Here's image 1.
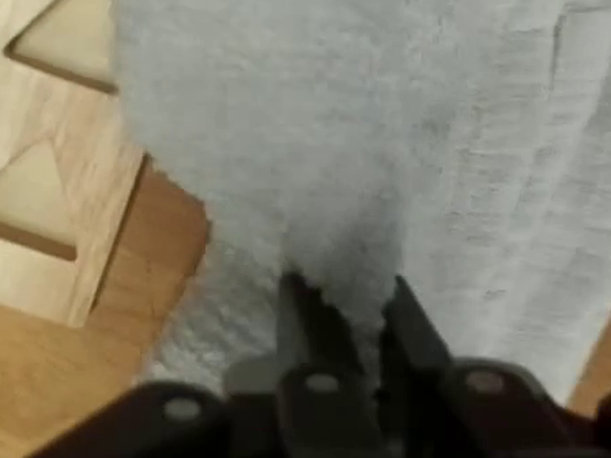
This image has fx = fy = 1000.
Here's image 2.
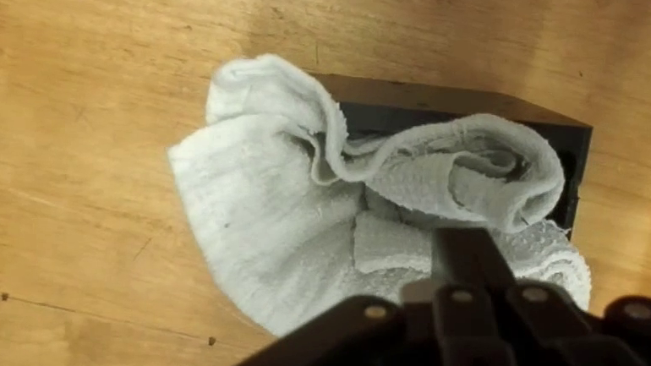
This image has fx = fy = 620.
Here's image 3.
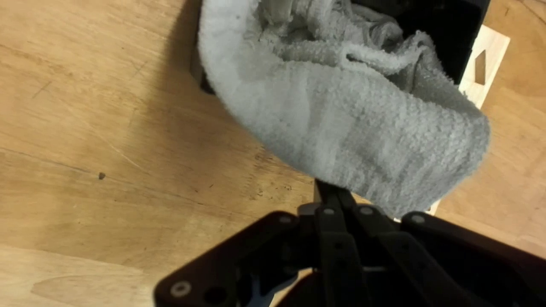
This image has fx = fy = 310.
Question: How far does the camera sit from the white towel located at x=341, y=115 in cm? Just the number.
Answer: 13.6

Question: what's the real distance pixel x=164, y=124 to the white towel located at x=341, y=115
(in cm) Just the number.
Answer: 17.1

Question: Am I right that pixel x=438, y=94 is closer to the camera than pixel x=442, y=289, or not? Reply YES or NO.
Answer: NO

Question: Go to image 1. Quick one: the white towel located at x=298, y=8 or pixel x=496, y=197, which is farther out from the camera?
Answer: pixel x=496, y=197

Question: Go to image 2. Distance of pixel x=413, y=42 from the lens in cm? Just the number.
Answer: 36.4

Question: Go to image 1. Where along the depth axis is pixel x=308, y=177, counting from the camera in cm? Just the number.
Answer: 15.9

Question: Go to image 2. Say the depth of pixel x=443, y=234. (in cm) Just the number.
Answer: 16.2

